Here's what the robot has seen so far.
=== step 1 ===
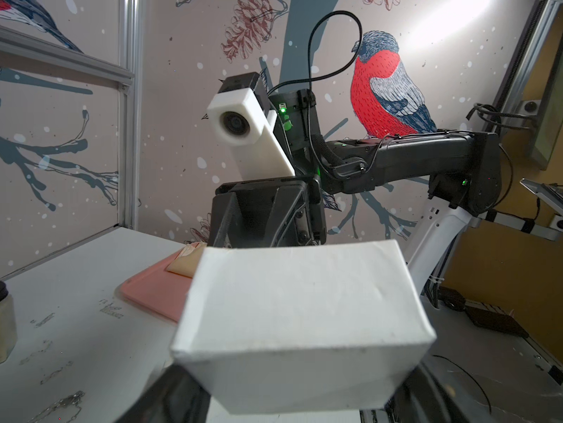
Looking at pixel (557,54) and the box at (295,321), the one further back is pixel (557,54).
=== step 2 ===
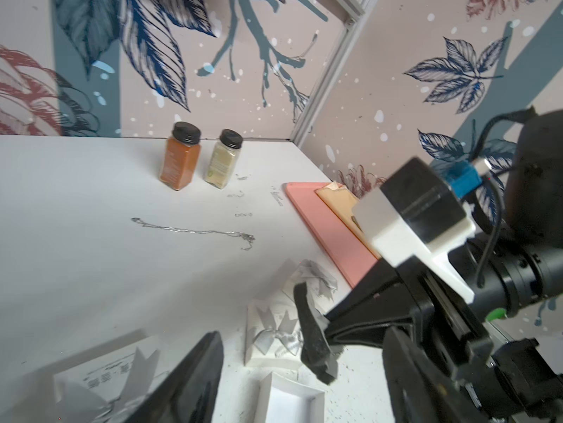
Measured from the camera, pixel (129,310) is 289 mm away.
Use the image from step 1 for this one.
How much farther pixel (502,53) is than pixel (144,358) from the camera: 132 mm.
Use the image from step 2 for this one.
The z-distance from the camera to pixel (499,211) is 126 mm.
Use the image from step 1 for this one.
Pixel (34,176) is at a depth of 567 mm.
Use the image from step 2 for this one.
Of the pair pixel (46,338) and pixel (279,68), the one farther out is pixel (279,68).
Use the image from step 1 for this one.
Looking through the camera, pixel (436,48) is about 570 mm away.
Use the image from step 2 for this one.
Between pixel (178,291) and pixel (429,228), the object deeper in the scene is pixel (178,291).
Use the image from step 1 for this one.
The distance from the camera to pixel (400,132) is 637 mm.
